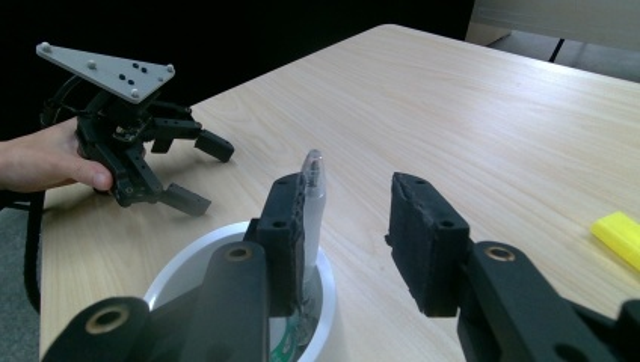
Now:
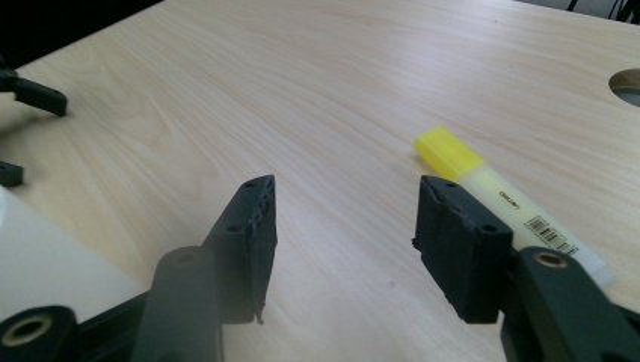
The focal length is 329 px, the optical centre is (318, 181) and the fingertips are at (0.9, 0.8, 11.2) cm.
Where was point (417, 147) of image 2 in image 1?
[594, 229]
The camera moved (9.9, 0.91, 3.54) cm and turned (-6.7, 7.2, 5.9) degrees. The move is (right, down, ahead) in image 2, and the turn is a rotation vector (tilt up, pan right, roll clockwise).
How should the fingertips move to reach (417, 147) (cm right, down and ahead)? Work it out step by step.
Same point in image 1: (594, 229)
Lens distortion: small
Without the rotation = (594, 229) rotated by (6.7, -7.2, -5.9) degrees = (530, 164)
Shift in x = 530 - 417 = 113 px
Pixels from centre = 530 - 318 = 212 px
Depth = (focal length * move right - pixels from centre * move ahead) / shift = (329 * 9.9 - 212 * 3.54) / 113 = (3257.1 - 750.48) / 113 = 2506.62 / 113 = 22.2 cm
Right of the camera = (x - centre x) * depth / focal length = (417 - 318) * 22.2 / 329 = 6.7 cm
Down from the camera = (y - centre y) * depth / focal length = (147 - 181) * 22.2 / 329 = -2.3 cm
From the fingertips = (right, down, depth) - fingertips = (6.7, -2.3, 22.2) - (0.9, 0.8, 11.2) = (5.8, -3.1, 11.0) cm
Is that point where the fingertips would close? no
